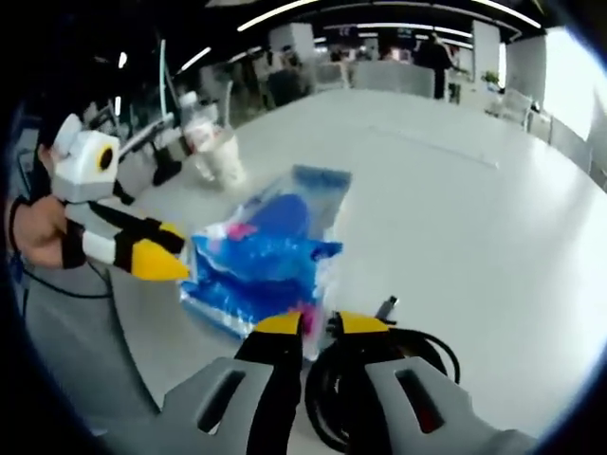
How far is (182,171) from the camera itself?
0.431 metres

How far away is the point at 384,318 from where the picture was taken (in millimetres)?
128

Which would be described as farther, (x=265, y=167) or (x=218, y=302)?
(x=265, y=167)

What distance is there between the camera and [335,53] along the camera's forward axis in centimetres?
222.6

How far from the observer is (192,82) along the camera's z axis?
9.142ft

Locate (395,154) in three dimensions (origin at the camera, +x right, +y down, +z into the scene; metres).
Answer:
(0.142, -0.119, 0.315)

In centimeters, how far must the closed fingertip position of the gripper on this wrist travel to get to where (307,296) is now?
1.6

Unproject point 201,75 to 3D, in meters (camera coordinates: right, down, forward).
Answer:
(-2.279, -3.019, 2.808)

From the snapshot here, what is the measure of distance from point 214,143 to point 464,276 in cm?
39.4

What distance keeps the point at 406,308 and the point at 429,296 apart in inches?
0.96

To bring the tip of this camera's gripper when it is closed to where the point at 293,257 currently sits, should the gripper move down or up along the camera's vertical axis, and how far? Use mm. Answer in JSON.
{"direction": "up", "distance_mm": 29}

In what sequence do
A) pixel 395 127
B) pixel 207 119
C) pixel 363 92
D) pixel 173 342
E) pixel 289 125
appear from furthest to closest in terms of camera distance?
pixel 363 92
pixel 289 125
pixel 395 127
pixel 207 119
pixel 173 342

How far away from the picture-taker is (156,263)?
0.114 metres

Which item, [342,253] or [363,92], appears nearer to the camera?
[342,253]

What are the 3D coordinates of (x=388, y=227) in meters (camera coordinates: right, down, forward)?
(0.081, 0.005, 0.206)

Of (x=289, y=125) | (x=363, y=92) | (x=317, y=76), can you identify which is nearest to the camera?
(x=289, y=125)

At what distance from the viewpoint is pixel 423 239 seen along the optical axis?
0.611 feet

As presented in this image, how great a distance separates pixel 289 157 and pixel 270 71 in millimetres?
3580

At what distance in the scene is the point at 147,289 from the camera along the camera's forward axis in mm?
187

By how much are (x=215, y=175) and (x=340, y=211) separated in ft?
0.676

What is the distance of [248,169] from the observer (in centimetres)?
35.0

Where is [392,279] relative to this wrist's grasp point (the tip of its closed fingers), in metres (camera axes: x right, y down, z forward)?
(0.059, -0.006, 0.036)

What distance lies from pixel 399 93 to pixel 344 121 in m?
0.559

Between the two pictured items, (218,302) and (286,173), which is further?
(286,173)

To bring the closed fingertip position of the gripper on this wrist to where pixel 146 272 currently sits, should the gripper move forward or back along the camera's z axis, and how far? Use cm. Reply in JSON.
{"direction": "back", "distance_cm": 2.1}

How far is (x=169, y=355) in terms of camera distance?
127 millimetres

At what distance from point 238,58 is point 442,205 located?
448.4 centimetres
